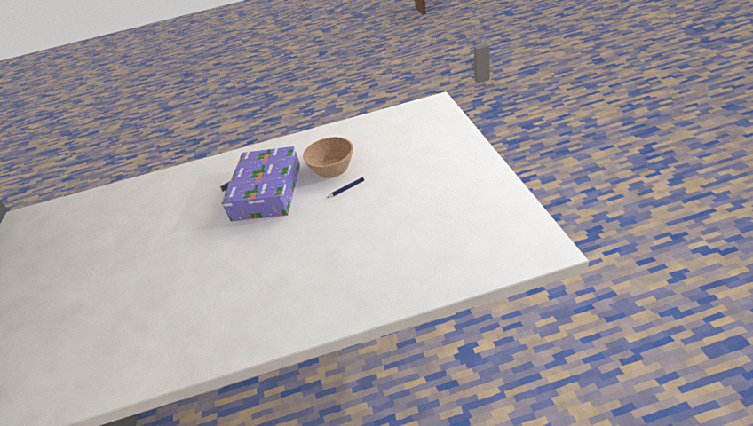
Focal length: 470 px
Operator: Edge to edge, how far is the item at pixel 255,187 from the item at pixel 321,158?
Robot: 25 mm
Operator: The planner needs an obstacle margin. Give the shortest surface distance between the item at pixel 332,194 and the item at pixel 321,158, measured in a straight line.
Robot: 44 mm
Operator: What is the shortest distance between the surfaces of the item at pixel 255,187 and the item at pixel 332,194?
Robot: 84 mm
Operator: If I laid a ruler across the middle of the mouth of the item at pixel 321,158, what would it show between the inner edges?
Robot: 113 mm
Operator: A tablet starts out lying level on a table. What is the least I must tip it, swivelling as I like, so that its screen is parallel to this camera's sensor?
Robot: 49°
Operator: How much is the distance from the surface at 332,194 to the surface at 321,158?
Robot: 147 mm
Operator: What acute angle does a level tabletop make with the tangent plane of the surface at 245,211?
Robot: 90°
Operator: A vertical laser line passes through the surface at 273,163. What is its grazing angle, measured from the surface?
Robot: 90°
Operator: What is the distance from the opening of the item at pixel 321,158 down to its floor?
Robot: 48 mm
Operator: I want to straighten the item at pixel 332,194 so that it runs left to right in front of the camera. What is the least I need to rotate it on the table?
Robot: 32°
